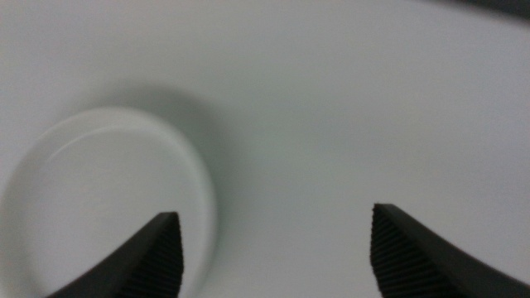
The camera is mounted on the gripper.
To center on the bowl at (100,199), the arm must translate left.
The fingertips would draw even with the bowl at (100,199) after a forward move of 18.0 cm.
